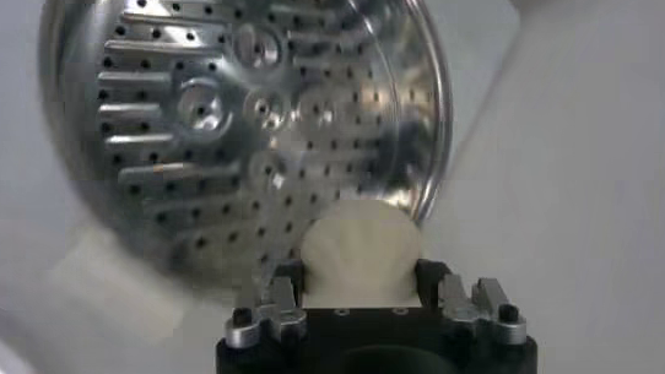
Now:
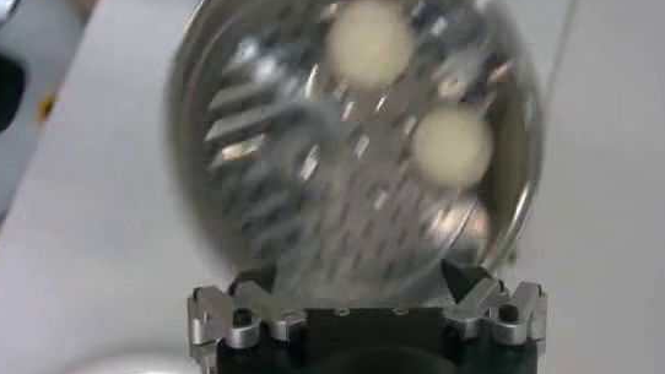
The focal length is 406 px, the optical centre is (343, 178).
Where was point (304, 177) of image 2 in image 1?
[200, 132]
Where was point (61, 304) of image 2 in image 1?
out of view
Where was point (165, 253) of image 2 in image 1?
[2, 189]
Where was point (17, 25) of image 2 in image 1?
out of view
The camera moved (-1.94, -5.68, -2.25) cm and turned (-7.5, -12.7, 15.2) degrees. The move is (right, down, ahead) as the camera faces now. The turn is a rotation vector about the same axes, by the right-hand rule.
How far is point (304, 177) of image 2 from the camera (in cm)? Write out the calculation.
Match in image 1: (200, 132)
Lens distortion: small
With the camera's turn undone = (200, 132) rotated by (7.5, 12.7, -15.2) degrees = (279, 108)
Shift in y = 108 − 177 = -69 px
Pixels from centre = 108 − 178 = -70 px
Depth = (focal length × move down − pixels from centre × move ahead) / shift = (406 × (-5.68) − (-70) × (-2.25)) / (-69) = (-2306.08 − 157.5) / (-69) = -2463.58 / (-69) = 35.7 cm
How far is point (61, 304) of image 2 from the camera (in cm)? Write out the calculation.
Match in image 1: out of view, so can't triangulate
Estimated depth ≈ 42.8 cm
